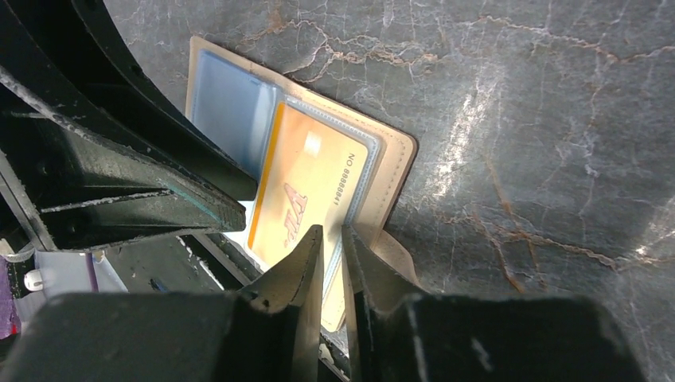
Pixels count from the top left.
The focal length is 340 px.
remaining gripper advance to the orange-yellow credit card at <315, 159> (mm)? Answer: 29 mm
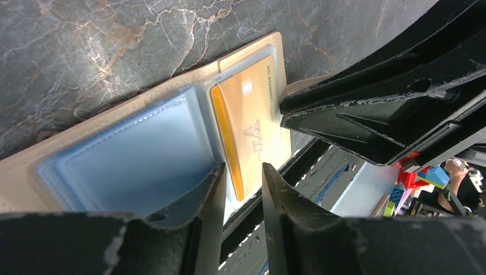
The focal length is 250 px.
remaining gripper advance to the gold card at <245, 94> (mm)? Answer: 33 mm
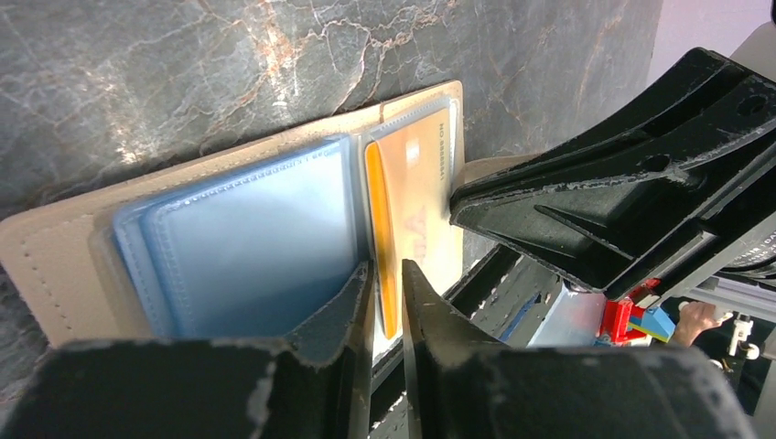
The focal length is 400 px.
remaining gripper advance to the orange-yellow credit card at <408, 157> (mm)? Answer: 34 mm
